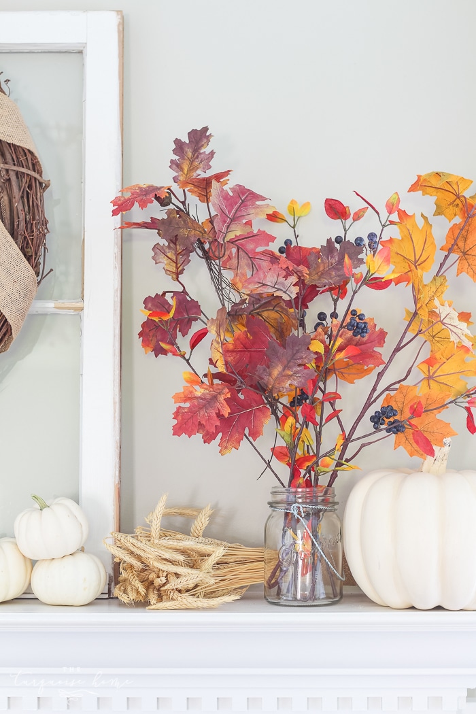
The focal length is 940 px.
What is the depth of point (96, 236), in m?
1.157
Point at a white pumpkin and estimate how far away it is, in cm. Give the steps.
Pixel: (69, 579)
Endpoints: (31, 585), (105, 574)
Size in the image = √((105 - 31)² + (585 - 574)²) = 75 px
Physical size ≈ 8.2 cm
Depth = focal length · physical size / size in the image = 940 · 8.2 / 75 = 102.8 cm
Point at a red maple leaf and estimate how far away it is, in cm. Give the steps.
Pixel: (240, 419)
Endpoints: (218, 445), (261, 396)
Size in the image = √((261 - 218)² + (445 - 396)²) = 65 px
Physical size ≈ 7.1 cm
Depth = focal length · physical size / size in the image = 940 · 7.1 / 65 = 102.7 cm
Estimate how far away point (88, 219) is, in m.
1.159
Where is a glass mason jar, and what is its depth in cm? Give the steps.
Pixel: (302, 547)
Endpoints: (302, 489), (304, 604)
Size in the image = √((304 - 302)² + (604 - 489)²) = 115 px
Physical size ≈ 12.7 cm
Depth = focal length · physical size / size in the image = 940 · 12.7 / 115 = 103.8 cm
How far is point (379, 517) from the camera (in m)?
1.012
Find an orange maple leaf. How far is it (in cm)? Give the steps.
Pixel: (421, 421)
Endpoints: (404, 384), (434, 445)
Size in the image = √((434 - 404)² + (445 - 384)²) = 68 px
Physical size ≈ 7.7 cm
Depth = focal length · physical size / size in the image = 940 · 7.7 / 68 = 106.4 cm
